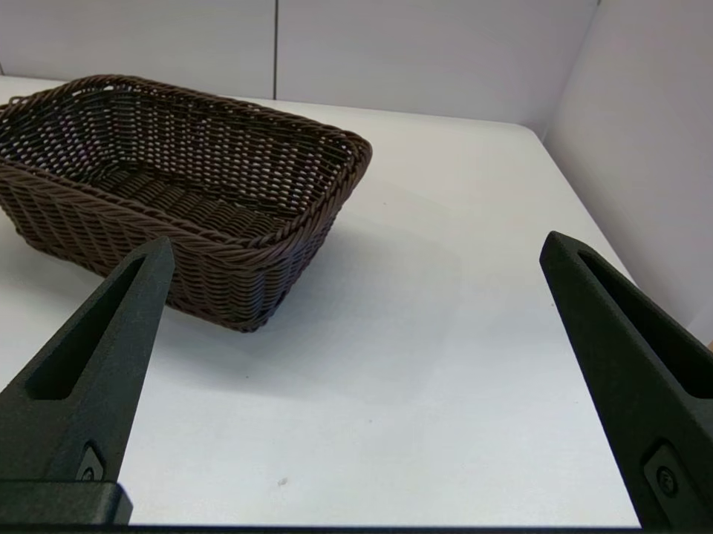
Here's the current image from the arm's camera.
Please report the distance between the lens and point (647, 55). 20.4 inches from the camera.
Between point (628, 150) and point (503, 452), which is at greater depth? Point (628, 150), by depth.
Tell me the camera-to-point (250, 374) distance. The camera is 12.3 inches from point (250, 374).
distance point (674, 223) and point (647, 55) roughly 7.4 inches
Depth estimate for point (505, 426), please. It's roughly 12.1 inches from the lens.
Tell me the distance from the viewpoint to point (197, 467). 10.2 inches or so.
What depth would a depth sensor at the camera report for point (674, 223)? Somewhere near 18.1 inches.
